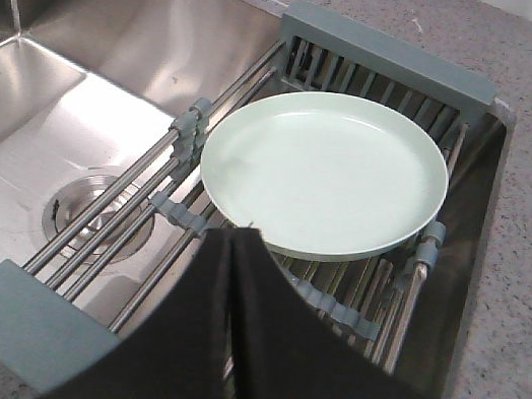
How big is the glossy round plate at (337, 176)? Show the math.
Real size ≈ 16.5 cm
Opposite edges: (201, 176), (447, 176)
Size in pixels = 447 - 201 = 246 px
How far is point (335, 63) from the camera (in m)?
0.446
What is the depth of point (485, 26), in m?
0.481
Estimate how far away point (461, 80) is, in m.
0.407
